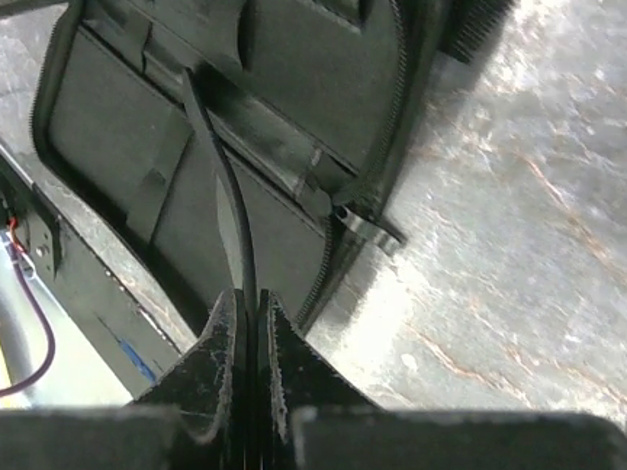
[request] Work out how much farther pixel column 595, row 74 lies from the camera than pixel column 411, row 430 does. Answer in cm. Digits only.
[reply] 12.3
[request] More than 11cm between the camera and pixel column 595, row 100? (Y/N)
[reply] Y
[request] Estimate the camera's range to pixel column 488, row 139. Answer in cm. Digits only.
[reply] 18.5
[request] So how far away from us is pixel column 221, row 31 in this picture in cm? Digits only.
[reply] 22.6
